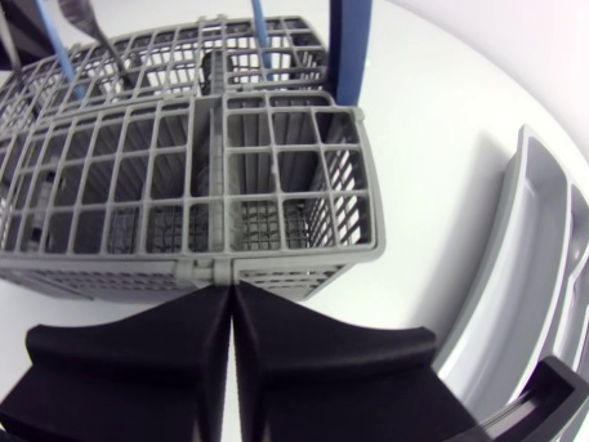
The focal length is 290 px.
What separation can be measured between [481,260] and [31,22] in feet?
1.374

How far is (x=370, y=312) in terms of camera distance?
8.06 inches

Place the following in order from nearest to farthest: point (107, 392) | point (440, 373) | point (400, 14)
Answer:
point (107, 392)
point (440, 373)
point (400, 14)

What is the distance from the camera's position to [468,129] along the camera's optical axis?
30.0cm

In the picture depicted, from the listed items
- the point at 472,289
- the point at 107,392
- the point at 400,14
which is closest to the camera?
the point at 107,392

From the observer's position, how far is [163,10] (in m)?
0.351

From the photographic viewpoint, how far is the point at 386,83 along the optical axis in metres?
0.311

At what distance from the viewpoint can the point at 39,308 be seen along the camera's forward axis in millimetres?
165

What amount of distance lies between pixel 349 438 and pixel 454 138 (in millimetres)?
334

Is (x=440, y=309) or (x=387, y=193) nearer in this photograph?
(x=440, y=309)

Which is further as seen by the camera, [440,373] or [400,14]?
[400,14]

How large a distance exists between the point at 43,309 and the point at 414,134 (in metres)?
0.385

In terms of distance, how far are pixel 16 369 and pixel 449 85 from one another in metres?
0.578

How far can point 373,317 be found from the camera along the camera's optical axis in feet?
0.667

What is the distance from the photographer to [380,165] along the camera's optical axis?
25.8 centimetres

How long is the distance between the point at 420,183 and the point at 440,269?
81 mm

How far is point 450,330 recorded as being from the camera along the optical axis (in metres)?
0.204

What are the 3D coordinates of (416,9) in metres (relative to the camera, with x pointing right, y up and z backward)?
(0.266, 0.399, -0.428)

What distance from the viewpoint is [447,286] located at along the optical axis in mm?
219

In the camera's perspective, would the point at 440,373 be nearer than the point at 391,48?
Yes

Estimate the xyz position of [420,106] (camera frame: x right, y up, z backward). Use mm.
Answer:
(153, 128, -302)

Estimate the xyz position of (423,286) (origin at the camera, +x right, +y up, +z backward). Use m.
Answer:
(0.106, -0.052, -0.217)

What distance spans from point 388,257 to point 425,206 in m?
0.064
